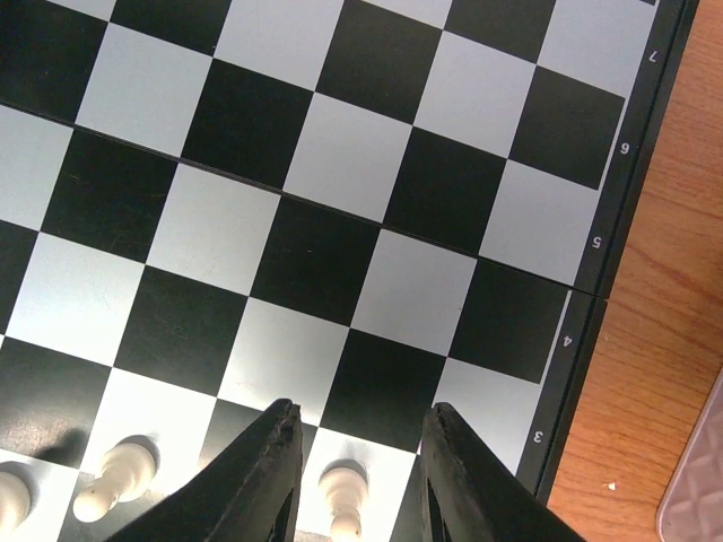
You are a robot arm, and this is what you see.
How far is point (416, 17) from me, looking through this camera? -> 13.6cm
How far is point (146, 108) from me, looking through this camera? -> 12.9cm
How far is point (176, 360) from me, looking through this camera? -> 13.0cm
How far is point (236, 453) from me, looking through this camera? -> 6.5cm
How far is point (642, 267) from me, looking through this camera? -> 15.9cm
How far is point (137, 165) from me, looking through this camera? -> 12.9cm
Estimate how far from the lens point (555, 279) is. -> 14.0cm
